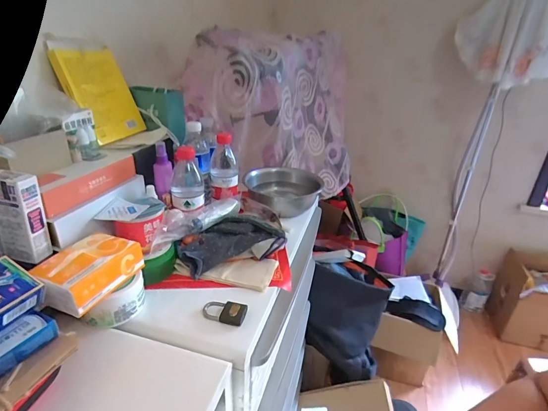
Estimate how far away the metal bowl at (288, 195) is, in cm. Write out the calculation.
Endpoints: (243, 183), (324, 183)
Actual size: about 21.1 cm
Size in pixels = 324 - 243 = 81 px
Focal length: about 330 px
Distance from the camera = focal length * actual size / size in pixels = 330 * 21.1 / 81 = 86.0 cm
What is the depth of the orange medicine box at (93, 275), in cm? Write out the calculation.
Endpoints: (44, 304), (139, 243)
Actual size: about 15.8 cm
Size in pixels = sqrt((139 - 44)^2 + (304 - 243)^2) = 113 px
Distance from the camera = focal length * actual size / size in pixels = 330 * 15.8 / 113 = 46.1 cm
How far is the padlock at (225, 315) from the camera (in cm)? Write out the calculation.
Endpoints: (202, 308), (245, 317)
Actual size: about 6.9 cm
Size in pixels = sqrt((245 - 202)^2 + (317 - 308)^2) = 44 px
Distance from the camera = focal length * actual size / size in pixels = 330 * 6.9 / 44 = 51.8 cm
